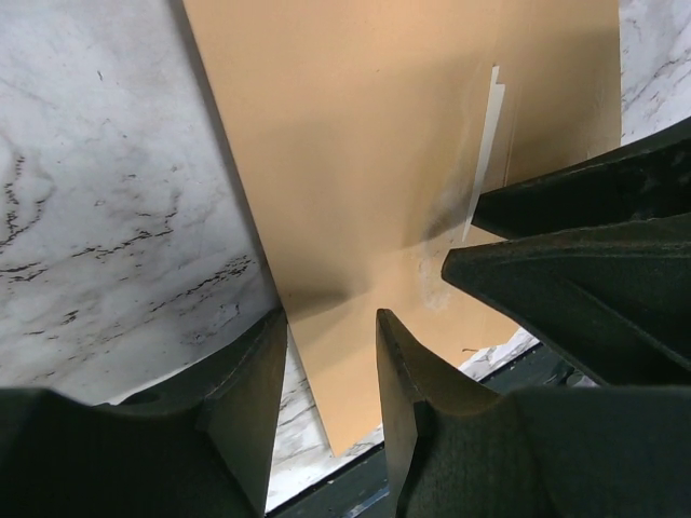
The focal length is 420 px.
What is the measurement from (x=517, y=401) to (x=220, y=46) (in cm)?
9.4

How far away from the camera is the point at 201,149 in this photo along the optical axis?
0.342 feet

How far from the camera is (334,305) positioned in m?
0.16

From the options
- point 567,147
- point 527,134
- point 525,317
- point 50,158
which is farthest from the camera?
point 567,147

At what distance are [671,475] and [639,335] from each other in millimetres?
107

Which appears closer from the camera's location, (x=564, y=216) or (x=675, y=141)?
(x=675, y=141)

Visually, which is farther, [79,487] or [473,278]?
[473,278]

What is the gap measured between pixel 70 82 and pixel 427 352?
0.10 m

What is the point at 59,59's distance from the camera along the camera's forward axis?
0.263 ft

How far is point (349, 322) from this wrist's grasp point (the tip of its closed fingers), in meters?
0.02

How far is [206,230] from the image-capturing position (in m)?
0.12

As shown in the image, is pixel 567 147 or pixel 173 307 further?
pixel 567 147

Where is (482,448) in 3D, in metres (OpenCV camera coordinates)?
(0.013, 0.019, 0.042)

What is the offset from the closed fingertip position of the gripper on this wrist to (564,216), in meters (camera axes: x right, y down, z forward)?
(0.089, -0.037, 0.012)

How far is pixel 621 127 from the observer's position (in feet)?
0.66

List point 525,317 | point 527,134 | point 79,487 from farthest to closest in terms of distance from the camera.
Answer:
1. point 527,134
2. point 525,317
3. point 79,487

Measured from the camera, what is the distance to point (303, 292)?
14.7cm

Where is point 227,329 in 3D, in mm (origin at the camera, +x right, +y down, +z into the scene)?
(-41, 22, 142)

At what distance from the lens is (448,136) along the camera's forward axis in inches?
5.66

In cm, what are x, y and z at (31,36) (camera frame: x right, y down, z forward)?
(-5.8, -4.2, 7.6)

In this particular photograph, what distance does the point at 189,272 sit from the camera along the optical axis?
0.12 meters

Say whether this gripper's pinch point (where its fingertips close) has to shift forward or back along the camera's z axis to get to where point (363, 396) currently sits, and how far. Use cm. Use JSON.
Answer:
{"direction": "forward", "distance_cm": 6.1}

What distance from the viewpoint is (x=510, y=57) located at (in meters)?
0.14

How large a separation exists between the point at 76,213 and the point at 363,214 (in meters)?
0.08

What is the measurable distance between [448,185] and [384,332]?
0.07 m

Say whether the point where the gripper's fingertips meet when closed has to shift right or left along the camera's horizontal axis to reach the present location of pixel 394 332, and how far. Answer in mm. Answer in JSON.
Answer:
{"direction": "right", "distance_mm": 19}

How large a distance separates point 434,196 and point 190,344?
0.10m
